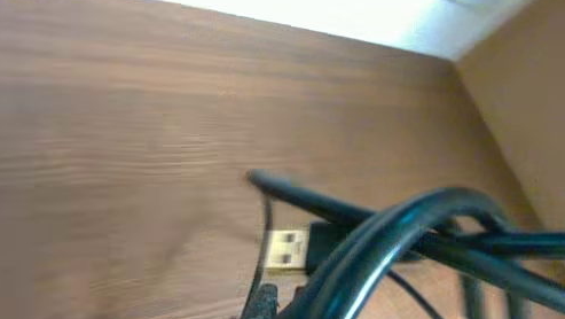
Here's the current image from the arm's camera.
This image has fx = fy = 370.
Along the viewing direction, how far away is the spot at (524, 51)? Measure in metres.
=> Approximately 0.767 m.
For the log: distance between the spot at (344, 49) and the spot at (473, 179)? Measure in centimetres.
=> Approximately 33.6 cm.
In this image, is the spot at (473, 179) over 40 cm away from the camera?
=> Yes.
